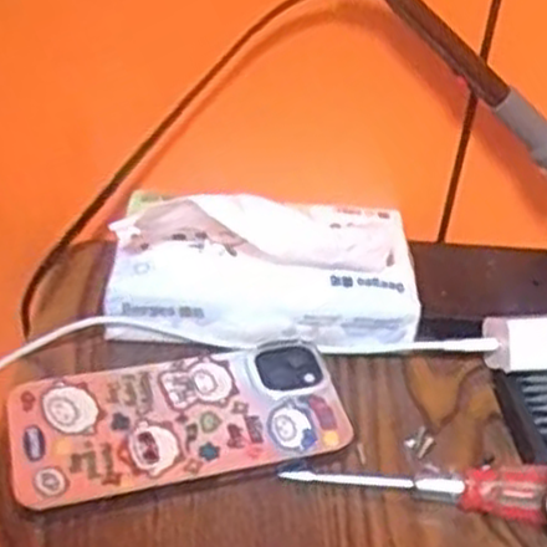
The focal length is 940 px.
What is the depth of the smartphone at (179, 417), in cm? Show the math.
Opposite edges: (9, 454), (336, 391)
Physical span parallel to the image plane ≈ 15.1 cm
Span in pixels = √((336 − 9)² + (454 − 391)²) = 333 px
Depth = focal length × physical span / span in pixels = 940 × 15.1 / 333 = 42.6 cm
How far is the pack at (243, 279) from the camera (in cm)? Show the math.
Opposite edges: (114, 253), (416, 285)
Physical span parallel to the image plane ≈ 15.0 cm
Span in pixels = √((416 − 114)² + (285 − 253)²) = 304 px
Depth = focal length × physical span / span in pixels = 940 × 15.0 / 304 = 46.4 cm
